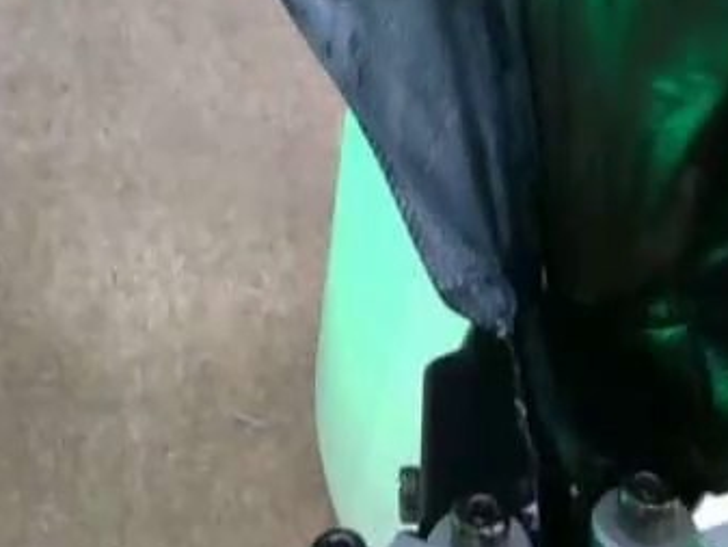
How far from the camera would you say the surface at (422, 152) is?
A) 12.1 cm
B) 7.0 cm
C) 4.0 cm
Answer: A)
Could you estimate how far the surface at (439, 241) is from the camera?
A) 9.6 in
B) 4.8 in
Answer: B)
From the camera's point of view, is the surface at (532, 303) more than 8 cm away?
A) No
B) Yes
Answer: B)
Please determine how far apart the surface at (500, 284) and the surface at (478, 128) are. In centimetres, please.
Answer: 2.0 cm.
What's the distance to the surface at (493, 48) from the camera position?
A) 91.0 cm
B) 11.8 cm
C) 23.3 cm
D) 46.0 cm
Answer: B)
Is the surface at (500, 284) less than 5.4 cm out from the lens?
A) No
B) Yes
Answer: A)
